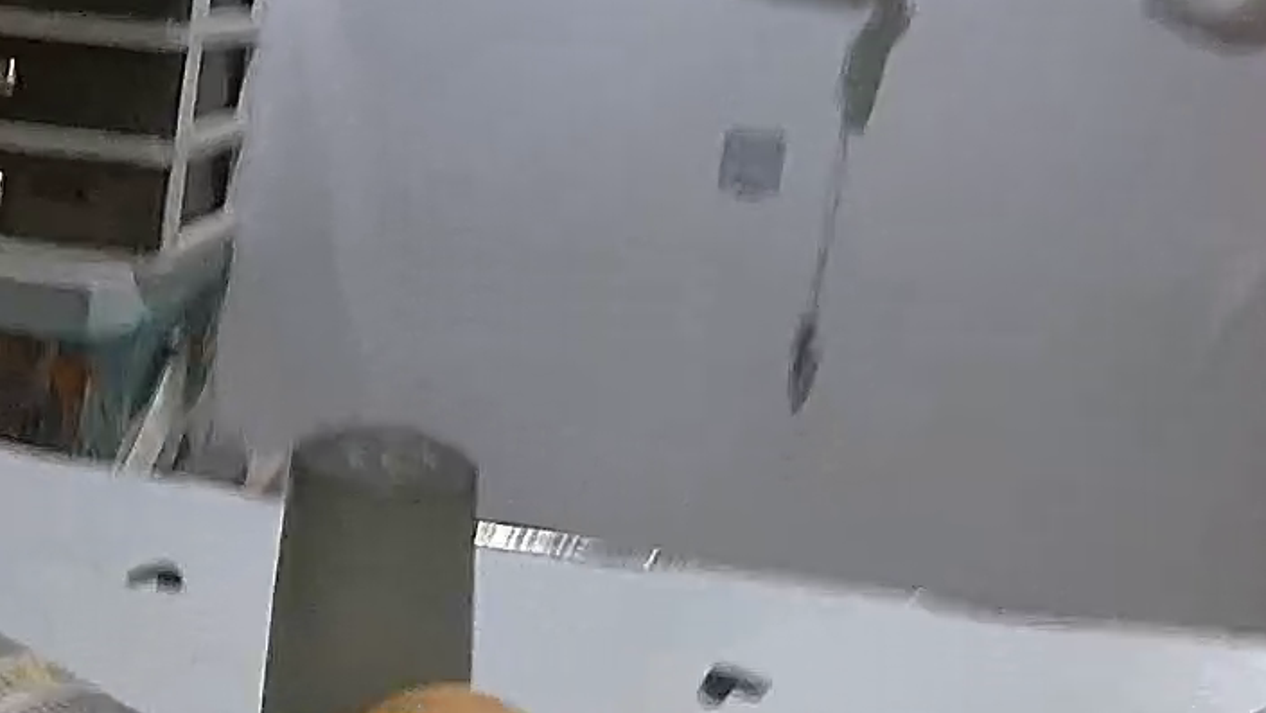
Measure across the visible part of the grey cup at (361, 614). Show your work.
Physical span ≈ 6.4 cm
Opposite edges: (272, 607), (473, 623)
Span in the image = √((473 - 272)² + (623 - 607)²) = 202 px
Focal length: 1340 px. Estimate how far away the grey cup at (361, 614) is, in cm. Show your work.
Depth = focal length × physical span / span in the image = 1340 × 6.4 / 202 = 42.5 cm
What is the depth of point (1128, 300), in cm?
120.7
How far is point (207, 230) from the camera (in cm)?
105.2
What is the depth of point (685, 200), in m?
1.17
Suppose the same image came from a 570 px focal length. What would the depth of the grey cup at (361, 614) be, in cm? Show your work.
Depth = focal length × physical span / span in the image = 570 × 6.4 / 202 = 18.1 cm
